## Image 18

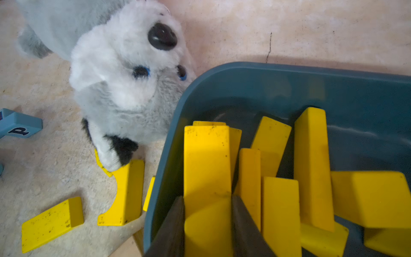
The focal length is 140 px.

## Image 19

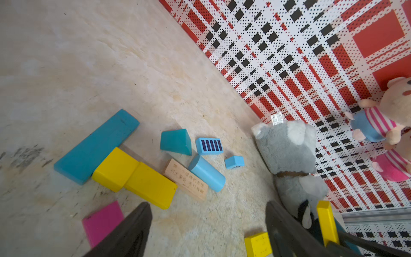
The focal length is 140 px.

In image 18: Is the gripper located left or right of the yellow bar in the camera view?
left

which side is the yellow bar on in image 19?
right

